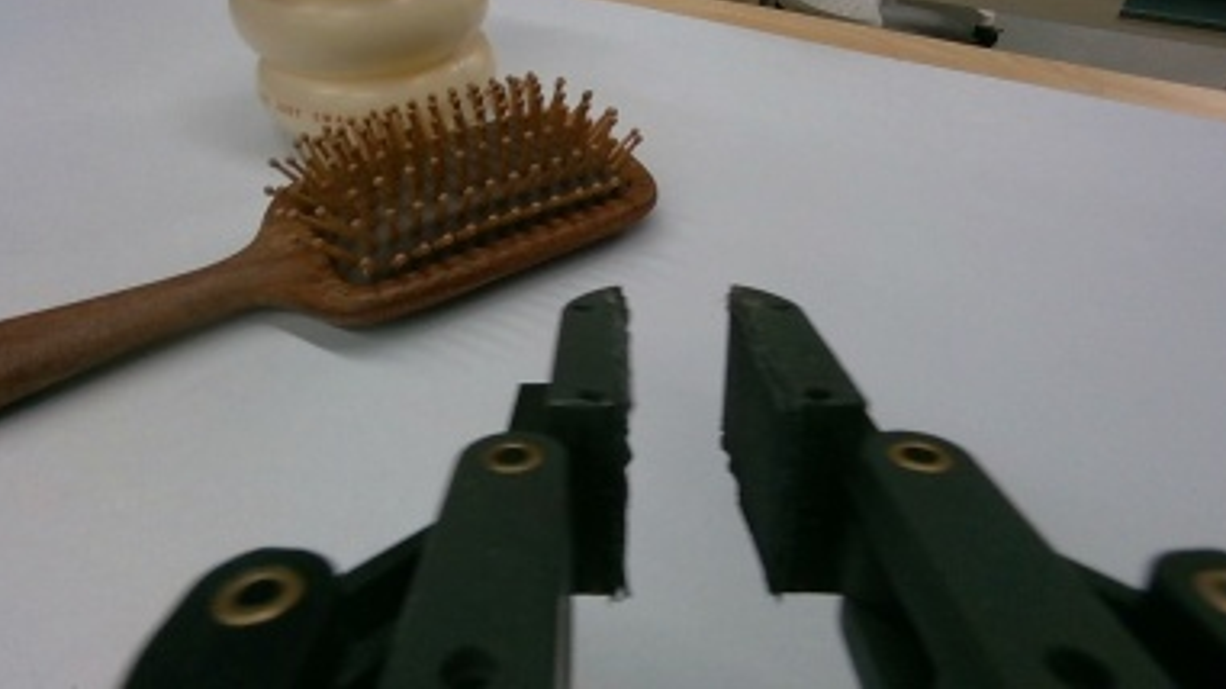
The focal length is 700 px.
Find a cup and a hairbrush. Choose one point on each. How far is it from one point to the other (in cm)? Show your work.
Cup: at (362, 14), depth ≈ 25.3 cm
Hairbrush: at (419, 220), depth ≈ 21.5 cm
Difference across the image ≈ 8.6 cm
Depth difference = 25.3 − 21.5 = 3.8 cm
Straight-line distance = √(difference across the image² + depth difference²) = √(8.6² + 3.8²) = 9.4 cm
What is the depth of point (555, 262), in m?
0.24
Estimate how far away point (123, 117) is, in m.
0.32
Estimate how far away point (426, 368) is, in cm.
20.4
